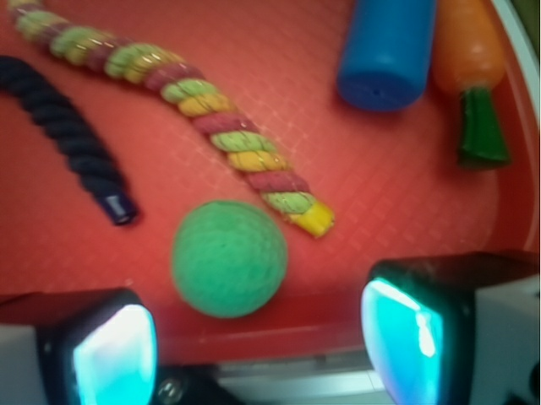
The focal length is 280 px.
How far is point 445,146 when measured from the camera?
0.377 feet

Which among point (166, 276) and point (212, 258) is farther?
point (166, 276)

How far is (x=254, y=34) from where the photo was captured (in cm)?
12.2

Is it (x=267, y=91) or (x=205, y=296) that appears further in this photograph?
(x=267, y=91)

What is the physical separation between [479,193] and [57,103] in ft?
0.611

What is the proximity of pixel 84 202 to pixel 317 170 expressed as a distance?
0.103 metres

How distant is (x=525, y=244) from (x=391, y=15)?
101mm

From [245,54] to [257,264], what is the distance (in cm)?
9.3

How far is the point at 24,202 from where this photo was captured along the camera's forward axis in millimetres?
122

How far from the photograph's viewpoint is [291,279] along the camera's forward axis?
11.4cm

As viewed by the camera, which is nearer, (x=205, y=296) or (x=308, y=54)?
(x=205, y=296)

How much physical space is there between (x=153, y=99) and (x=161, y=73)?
1.5cm

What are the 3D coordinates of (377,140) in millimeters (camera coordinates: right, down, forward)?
(51, -28, 116)

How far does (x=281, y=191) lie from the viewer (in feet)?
0.357

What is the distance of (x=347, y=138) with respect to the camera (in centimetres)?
11.7

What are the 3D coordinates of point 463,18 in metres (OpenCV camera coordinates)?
(0.079, -0.072, 0.095)

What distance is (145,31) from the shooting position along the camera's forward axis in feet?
0.404

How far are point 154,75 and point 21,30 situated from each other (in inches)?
3.29

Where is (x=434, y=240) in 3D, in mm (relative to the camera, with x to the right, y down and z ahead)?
(74, 14, 113)

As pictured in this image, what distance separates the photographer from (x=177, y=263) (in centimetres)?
8.9

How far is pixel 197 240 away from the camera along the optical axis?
0.086m
